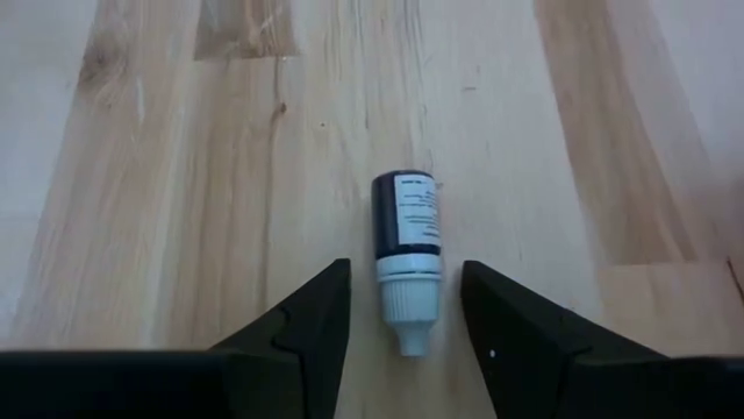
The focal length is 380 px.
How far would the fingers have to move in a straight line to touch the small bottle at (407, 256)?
approx. 0.5 in
